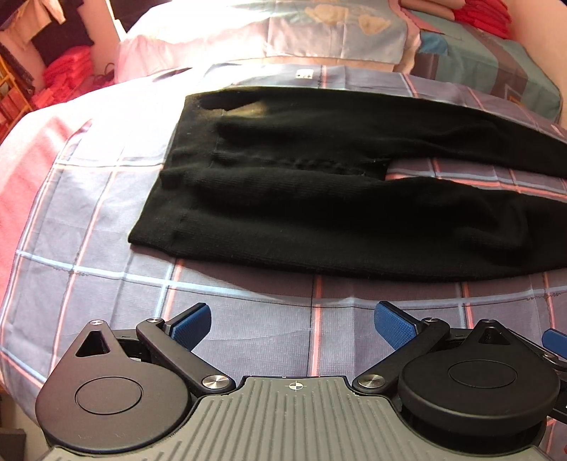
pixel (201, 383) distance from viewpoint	6.3 cm
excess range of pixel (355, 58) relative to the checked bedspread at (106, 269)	43.8 cm
